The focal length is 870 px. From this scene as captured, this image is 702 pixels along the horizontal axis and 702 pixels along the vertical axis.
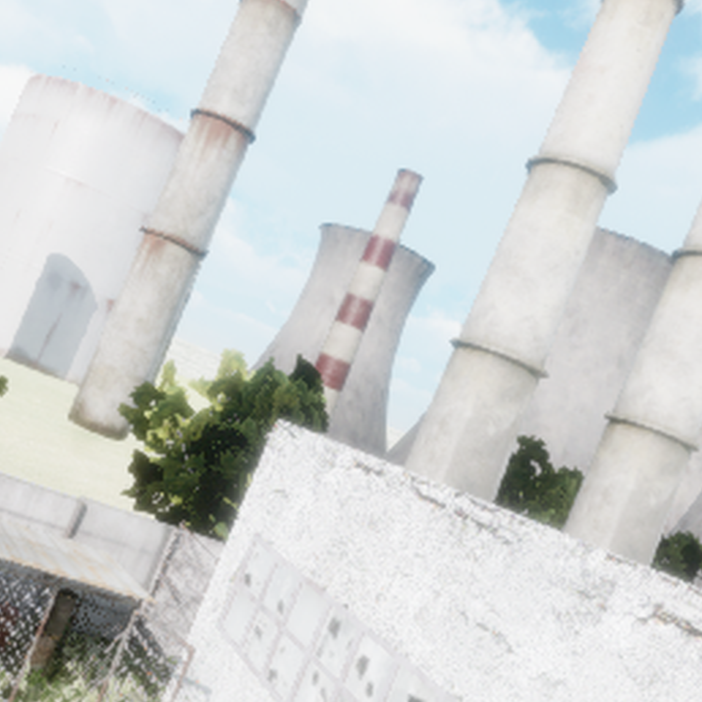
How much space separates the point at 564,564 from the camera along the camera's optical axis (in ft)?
44.5

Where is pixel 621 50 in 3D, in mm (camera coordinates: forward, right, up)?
(27822, 7972, 9126)

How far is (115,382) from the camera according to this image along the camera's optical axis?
226 feet

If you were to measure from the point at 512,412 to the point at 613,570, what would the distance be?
6.24m

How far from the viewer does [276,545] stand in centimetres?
2034

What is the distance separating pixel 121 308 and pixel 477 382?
48.7 m

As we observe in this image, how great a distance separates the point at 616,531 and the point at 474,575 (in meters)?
16.5

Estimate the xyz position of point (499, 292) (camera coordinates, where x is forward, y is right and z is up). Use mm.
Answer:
(27253, 4270, 1765)

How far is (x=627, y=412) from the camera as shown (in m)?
30.9

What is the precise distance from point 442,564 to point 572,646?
3.16m

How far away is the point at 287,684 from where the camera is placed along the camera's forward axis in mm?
23554

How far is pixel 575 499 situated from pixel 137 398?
1548 cm

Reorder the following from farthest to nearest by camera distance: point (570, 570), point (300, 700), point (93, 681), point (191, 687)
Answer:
point (300, 700) > point (191, 687) > point (93, 681) > point (570, 570)

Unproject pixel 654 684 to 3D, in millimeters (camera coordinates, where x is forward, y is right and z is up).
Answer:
(11742, 3699, -4190)

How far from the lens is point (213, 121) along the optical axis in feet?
232

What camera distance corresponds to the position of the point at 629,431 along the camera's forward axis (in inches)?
1204

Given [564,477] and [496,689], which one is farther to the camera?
[564,477]

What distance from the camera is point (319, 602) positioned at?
2374 centimetres

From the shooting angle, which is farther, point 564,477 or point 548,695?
point 564,477

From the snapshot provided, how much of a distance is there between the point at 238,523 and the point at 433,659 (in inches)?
334

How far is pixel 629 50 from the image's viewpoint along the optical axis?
91.2ft

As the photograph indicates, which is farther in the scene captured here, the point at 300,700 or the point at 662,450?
the point at 662,450

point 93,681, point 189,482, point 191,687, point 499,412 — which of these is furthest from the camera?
point 189,482
